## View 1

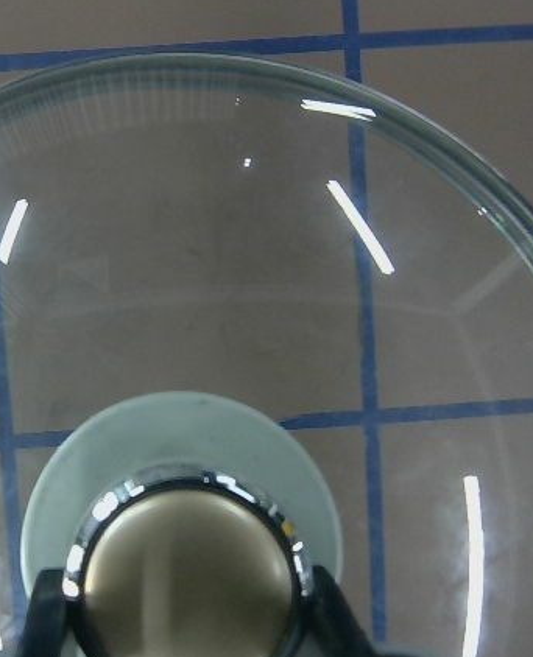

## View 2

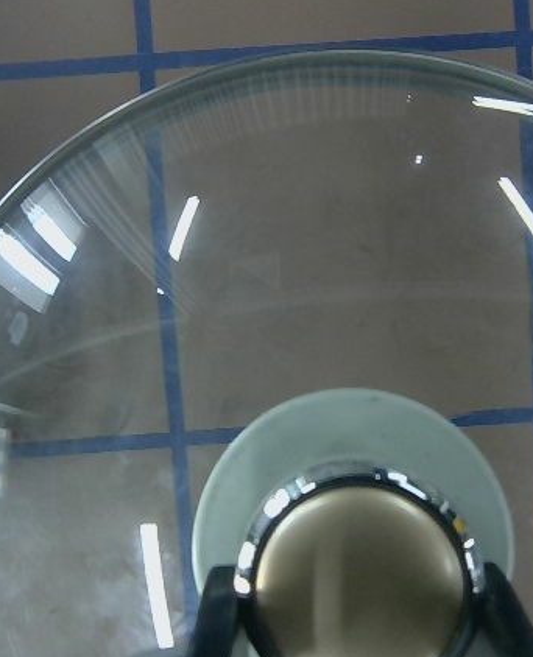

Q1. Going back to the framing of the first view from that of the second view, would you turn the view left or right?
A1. right

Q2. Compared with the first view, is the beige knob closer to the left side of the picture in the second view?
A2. no

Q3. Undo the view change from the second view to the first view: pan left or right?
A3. left

